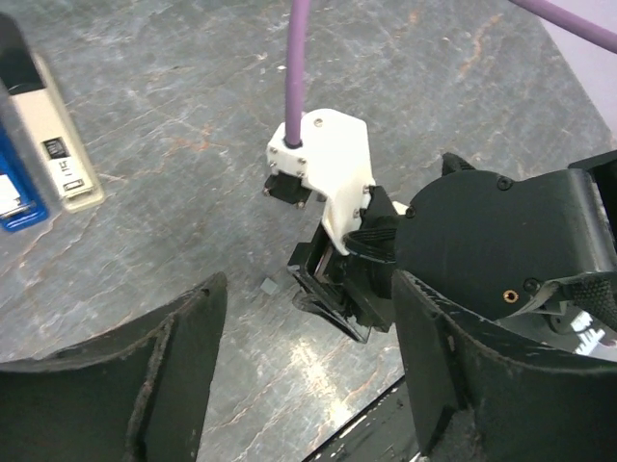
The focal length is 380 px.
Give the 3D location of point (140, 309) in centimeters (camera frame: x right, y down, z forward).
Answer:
(-14.5, 6.4, 31.2)

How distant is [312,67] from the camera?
17.26 inches

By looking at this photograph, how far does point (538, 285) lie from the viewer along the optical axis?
119 mm

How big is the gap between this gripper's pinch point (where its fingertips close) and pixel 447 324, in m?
0.07

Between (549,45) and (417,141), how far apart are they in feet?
1.21

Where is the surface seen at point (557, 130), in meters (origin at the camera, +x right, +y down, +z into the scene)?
(0.373, -0.156, 0.574)

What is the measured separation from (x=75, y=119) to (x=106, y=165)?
0.163 feet

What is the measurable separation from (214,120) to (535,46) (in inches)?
21.67

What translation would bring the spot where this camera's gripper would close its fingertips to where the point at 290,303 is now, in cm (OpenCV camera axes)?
(-2.0, 4.8, 20.9)

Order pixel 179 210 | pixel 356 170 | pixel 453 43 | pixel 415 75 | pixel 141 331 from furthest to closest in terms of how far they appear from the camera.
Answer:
pixel 453 43
pixel 415 75
pixel 179 210
pixel 356 170
pixel 141 331

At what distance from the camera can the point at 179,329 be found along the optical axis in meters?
0.10

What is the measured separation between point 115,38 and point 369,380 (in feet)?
1.36

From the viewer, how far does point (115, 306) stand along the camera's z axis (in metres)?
0.31

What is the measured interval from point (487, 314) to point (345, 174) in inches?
4.04

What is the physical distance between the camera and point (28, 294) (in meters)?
0.29

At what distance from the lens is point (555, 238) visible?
0.379ft

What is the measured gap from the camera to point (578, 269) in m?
0.11

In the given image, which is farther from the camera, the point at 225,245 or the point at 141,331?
the point at 225,245

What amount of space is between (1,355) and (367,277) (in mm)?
271

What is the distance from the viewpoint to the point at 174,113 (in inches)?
14.39

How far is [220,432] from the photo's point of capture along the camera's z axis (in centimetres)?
31.0

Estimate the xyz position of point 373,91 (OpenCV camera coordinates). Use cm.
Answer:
(7.3, -17.2, 46.2)

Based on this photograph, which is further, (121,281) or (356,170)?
(121,281)

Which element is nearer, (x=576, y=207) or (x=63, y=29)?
(x=576, y=207)

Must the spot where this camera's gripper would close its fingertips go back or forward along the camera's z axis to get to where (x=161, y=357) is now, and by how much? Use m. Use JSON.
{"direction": "back", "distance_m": 0.065}

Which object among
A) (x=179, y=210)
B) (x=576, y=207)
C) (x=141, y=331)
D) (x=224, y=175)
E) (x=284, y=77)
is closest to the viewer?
(x=141, y=331)

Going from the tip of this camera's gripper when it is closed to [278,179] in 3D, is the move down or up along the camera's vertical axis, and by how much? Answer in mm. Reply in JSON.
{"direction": "up", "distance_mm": 47}
